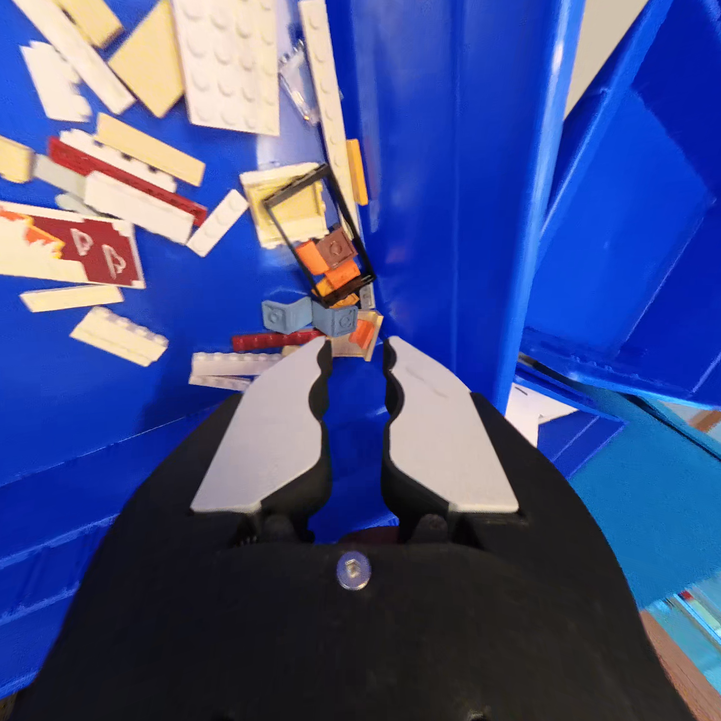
Operator: how far away is the point at <237, 481> from the camera in this shot
(Unit: centimetres)
Robot: 6.8 cm
Operator: Is the gap between the camera and the point at <266, 561> smaller than 4 cm? Reply YES or NO.
Robot: NO
Operator: Which one is more distant from the lens: the point at <473, 262> or the point at <249, 226>?
Robot: the point at <249, 226>
Operator: Next: the point at <374, 204> or the point at <675, 633>, which is closer to the camera?
Robot: the point at <374, 204>
Operator: What is the distance between the camera and the point at <33, 378>? (Unit: centimetres)
Robot: 14.6 cm
Operator: Using depth, how far is the point at <33, 378> from the point at <237, 481>? (Unit: centimetres)
Robot: 15.3 cm
